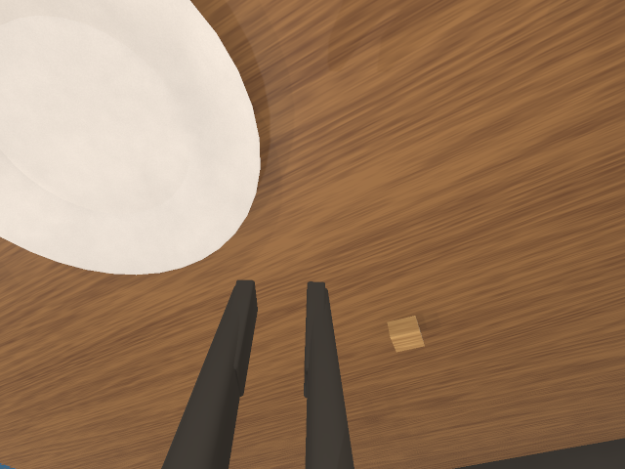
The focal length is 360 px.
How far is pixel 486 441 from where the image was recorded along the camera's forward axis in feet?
1.698

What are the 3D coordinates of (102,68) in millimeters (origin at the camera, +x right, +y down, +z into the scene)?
(-118, -93, 199)

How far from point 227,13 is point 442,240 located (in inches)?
8.44

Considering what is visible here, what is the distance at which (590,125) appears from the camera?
0.224m

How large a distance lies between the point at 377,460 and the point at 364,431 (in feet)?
0.362

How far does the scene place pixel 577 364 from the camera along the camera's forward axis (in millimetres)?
393

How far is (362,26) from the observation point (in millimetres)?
190

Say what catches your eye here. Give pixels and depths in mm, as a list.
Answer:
- plate (121,134): 223 mm
- block (405,333): 329 mm

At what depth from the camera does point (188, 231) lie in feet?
0.851

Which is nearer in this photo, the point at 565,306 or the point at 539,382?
the point at 565,306

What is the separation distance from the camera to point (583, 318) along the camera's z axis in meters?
0.342

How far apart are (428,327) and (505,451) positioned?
0.354 meters

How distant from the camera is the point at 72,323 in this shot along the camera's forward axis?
34.8 centimetres

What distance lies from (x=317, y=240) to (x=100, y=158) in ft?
0.530

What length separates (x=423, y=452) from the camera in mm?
544

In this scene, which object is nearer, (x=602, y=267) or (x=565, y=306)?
(x=602, y=267)

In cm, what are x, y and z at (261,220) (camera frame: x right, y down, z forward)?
(-3.9, -1.1, 27.0)

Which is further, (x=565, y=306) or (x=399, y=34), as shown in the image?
(x=565, y=306)
